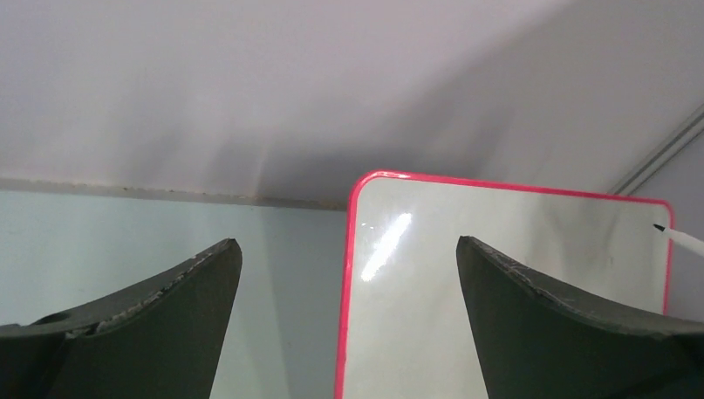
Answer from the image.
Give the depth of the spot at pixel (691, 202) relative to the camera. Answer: 70.6 cm
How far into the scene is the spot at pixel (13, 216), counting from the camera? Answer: 40.7 cm
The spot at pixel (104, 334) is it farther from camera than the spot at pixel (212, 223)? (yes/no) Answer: No
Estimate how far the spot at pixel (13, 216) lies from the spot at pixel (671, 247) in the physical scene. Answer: 75.1 cm
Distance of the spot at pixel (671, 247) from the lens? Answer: 43.9 cm
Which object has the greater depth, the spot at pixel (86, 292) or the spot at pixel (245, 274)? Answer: The spot at pixel (245, 274)
